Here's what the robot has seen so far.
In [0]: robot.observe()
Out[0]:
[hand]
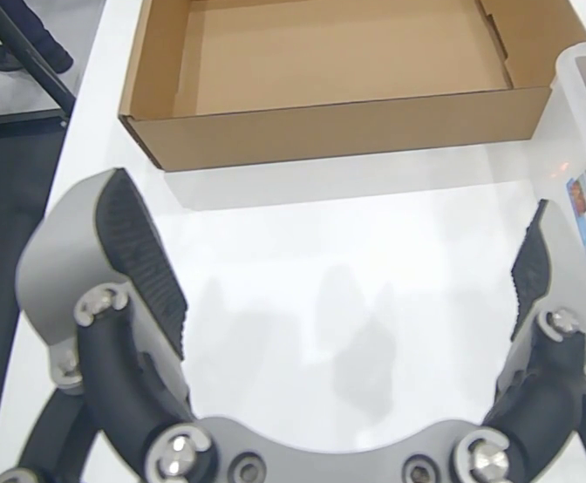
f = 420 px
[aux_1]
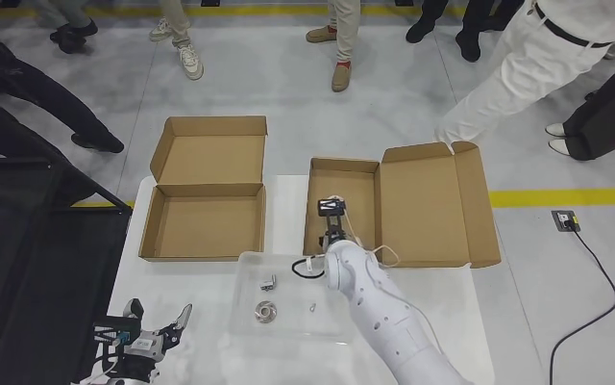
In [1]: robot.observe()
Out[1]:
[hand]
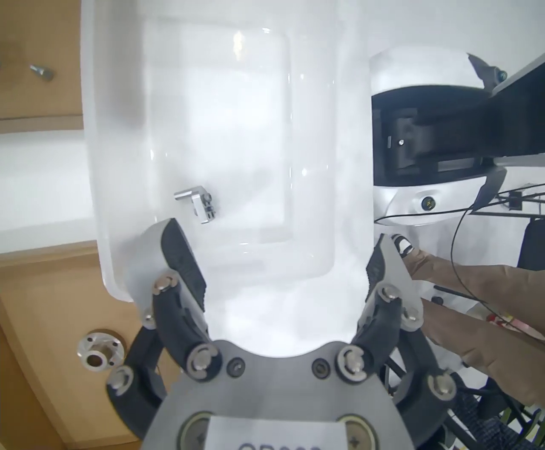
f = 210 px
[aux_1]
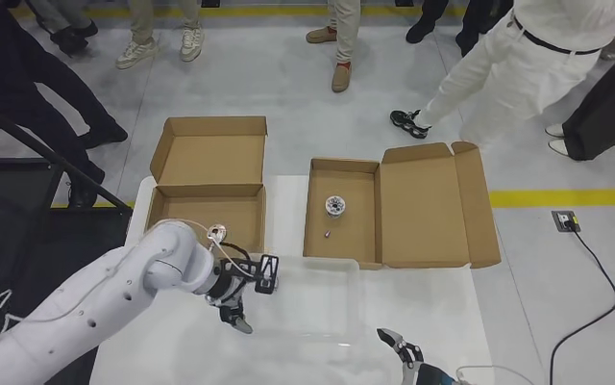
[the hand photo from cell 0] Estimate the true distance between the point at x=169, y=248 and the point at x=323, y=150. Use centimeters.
roughly 13cm
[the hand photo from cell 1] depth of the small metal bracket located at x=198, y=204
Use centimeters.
roughly 23cm
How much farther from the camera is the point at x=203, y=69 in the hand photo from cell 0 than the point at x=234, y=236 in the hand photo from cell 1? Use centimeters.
8cm
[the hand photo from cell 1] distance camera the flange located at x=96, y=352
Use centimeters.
roughly 24cm
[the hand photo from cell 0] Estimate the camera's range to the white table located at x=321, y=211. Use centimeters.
roughly 30cm
